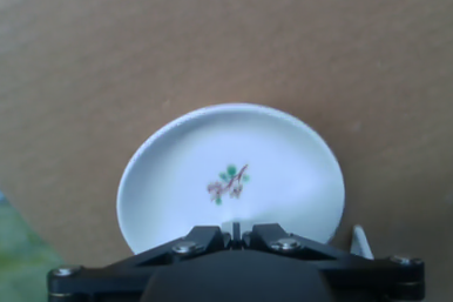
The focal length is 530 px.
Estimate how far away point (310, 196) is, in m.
0.237
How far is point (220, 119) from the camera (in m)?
0.221
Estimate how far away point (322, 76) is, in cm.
23.4
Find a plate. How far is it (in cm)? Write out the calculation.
Location: (236, 166)
Endpoints: (121, 182), (340, 169)
Span in the image = sqrt((340 - 121)**2 + (182 - 169)**2) = 219 px
Real span ~ 9.3 cm
Distance from the camera = focal length * real span / span in the image = 530 * 9.3 / 219 = 22.5 cm
